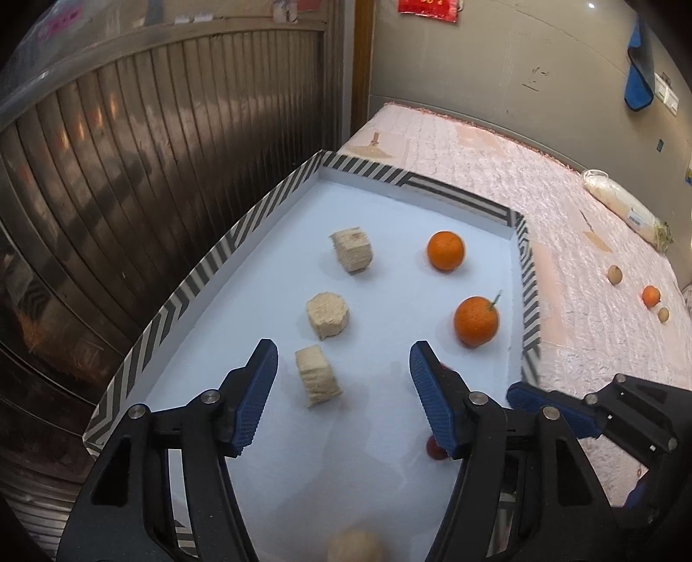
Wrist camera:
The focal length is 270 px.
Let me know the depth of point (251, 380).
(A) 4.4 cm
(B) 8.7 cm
(B)
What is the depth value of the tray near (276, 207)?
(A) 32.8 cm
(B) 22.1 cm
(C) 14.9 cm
(B)
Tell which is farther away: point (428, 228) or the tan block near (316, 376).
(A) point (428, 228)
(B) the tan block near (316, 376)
(A)
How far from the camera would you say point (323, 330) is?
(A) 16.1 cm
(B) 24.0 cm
(A)
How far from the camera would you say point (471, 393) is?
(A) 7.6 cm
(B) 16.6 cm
(A)
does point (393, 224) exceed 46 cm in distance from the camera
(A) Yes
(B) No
(B)
